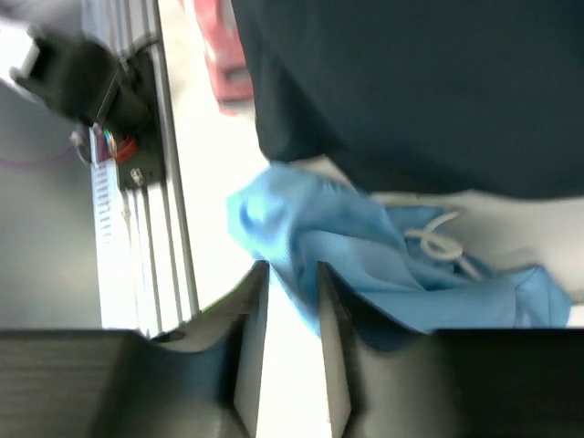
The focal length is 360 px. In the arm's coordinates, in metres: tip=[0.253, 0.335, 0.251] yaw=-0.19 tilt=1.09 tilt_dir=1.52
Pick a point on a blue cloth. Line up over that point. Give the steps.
Blue cloth: pixel (295, 218)
Going straight down, the gripper lands at: (355, 285)
Error right in the picture ≈ -0.024 m
Error up in the picture ≈ 0.043 m
Picture right, in the arm's axes = (cos(yaw), sin(yaw)) = (cos(-0.19), sin(-0.19)) = (0.982, -0.189)
Picture up, in the arm's axes = (-sin(yaw), cos(yaw)) = (0.189, 0.982)
Move = error right · picture right + error up · picture up = -0.024 · (0.982, -0.189) + 0.043 · (0.189, 0.982) = (-0.015, 0.047) m
New position = tip + move = (0.253, 0.335) + (-0.015, 0.047) = (0.238, 0.382) m
Distance to move = √((-0.015)² + 0.047²) = 0.049 m
Lined up already (within 0.02 m)? 0.049 ≥ 0.02, so no
